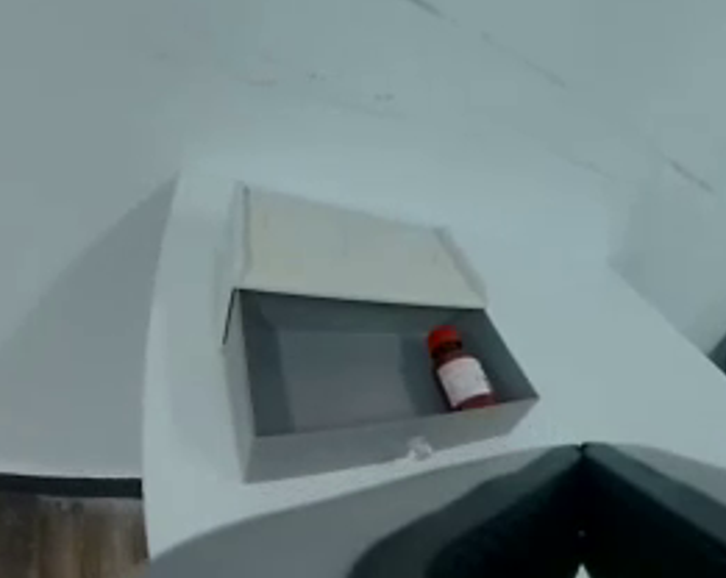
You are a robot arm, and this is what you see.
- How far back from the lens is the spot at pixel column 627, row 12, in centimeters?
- Approximately 45.1 cm.
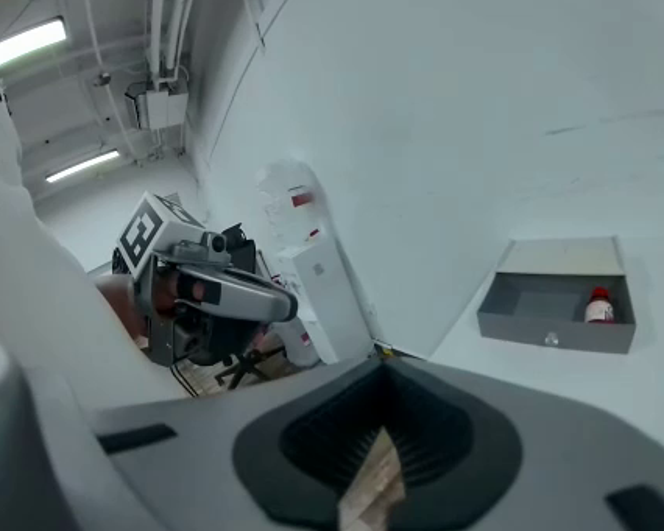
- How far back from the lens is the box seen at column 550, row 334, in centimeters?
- Approximately 20.5 cm.
